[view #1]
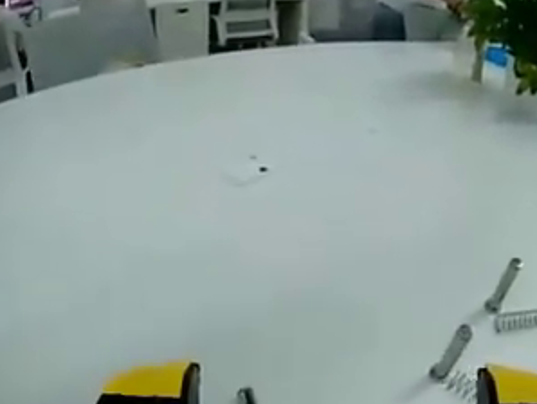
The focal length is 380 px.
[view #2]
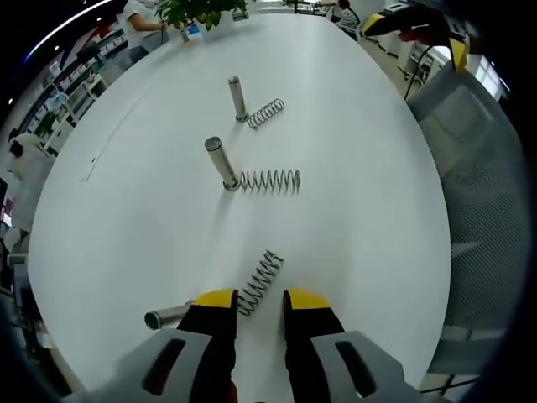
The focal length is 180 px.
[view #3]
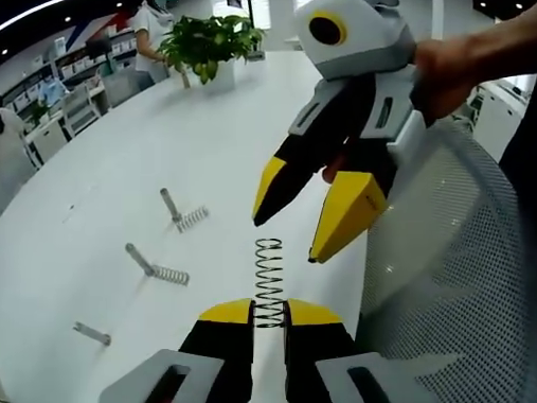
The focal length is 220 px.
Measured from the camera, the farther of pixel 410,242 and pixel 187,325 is pixel 410,242.
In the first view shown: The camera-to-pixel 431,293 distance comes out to 313 millimeters.
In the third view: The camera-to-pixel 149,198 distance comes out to 363 millimeters.
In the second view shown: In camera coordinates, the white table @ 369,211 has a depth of 142 millimeters.
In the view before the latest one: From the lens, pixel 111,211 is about 171 millimeters away.
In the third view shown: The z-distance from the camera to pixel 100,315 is 208 millimeters.
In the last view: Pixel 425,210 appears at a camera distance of 235 millimeters.
